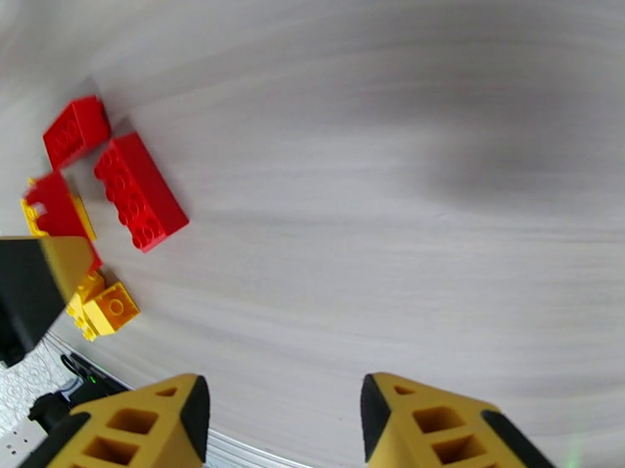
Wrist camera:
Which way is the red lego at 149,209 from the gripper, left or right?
From what I can see, left.
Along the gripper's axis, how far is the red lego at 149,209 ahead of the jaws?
Looks like 106 mm.
